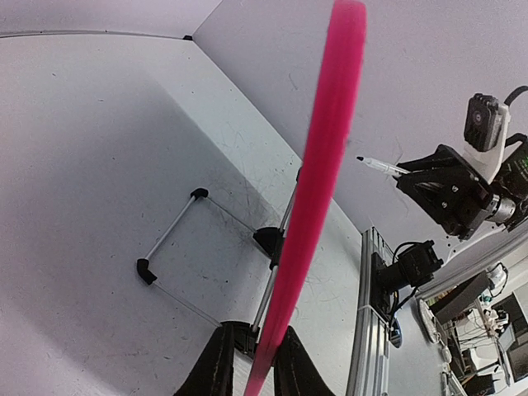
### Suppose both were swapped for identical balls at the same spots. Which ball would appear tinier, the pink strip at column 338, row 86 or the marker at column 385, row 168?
the marker

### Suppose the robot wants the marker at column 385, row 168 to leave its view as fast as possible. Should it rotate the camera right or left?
left

